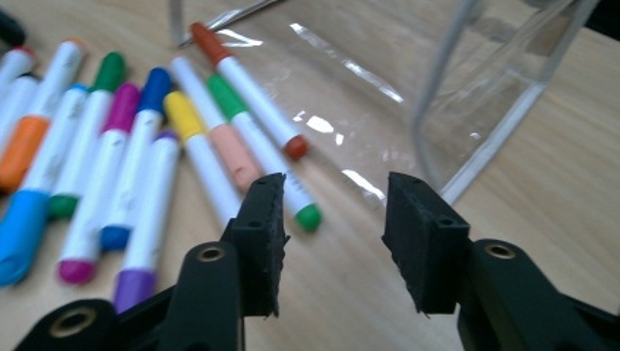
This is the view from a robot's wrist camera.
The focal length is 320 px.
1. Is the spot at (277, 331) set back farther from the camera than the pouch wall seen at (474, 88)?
No
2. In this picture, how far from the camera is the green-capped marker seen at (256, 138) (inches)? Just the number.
7.7
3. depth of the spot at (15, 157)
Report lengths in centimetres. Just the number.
17.8
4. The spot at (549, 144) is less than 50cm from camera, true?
Yes
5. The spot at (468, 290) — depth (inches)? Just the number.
2.8
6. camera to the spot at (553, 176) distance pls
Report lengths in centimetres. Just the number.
21.3
